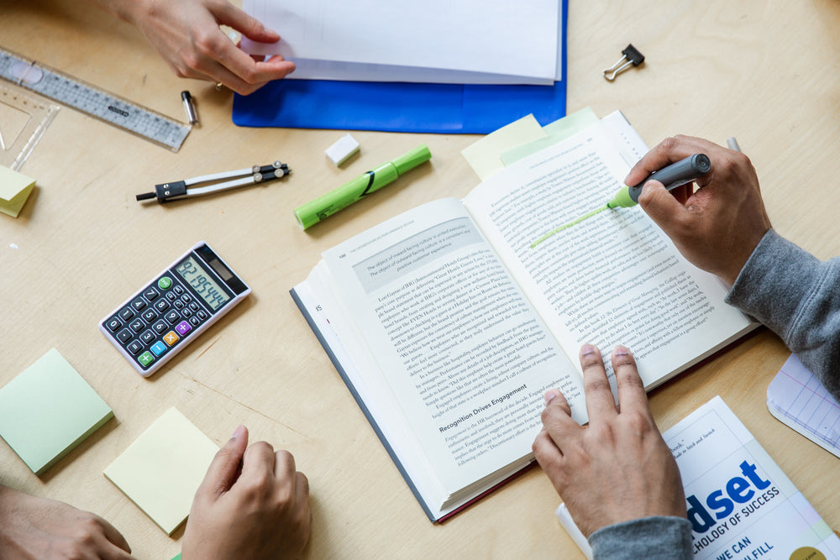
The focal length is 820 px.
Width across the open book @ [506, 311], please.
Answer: 10.0 inches
